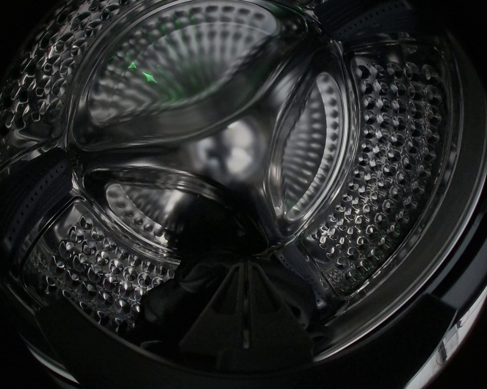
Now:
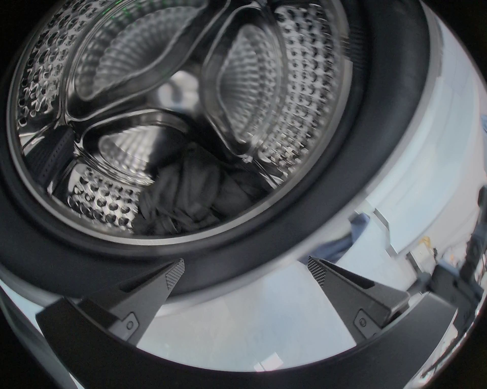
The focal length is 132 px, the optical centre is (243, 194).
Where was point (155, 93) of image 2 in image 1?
[196, 144]
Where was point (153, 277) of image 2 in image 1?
on the gripper
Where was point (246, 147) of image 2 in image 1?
[294, 227]
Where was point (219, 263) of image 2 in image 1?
out of view
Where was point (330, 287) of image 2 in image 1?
on the gripper
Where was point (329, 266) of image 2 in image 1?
on the gripper
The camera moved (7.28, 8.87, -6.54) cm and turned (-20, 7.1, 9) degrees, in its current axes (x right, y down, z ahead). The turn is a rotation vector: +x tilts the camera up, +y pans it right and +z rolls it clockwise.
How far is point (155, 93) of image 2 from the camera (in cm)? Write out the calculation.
Match in image 1: (196, 144)
Lens distortion: too large to triangulate
Depth ≈ 17.4 cm
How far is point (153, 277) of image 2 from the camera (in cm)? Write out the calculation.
Match in image 1: it moves with the camera, so can't triangulate
Depth ≈ 6.2 cm
